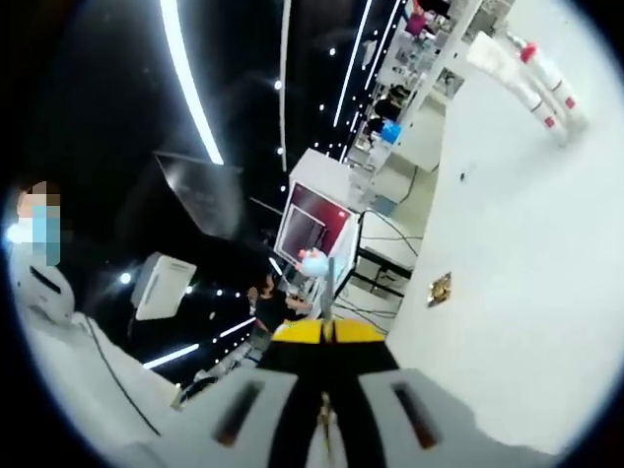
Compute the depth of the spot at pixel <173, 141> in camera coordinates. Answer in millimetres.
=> 1796 millimetres.
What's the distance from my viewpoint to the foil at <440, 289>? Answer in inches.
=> The depth is 13.2 inches.
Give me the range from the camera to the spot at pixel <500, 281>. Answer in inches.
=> Approximately 7.4 inches.
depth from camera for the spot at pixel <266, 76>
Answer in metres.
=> It's roughly 2.397 metres from the lens.
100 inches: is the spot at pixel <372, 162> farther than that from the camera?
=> Yes
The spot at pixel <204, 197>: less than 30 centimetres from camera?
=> No
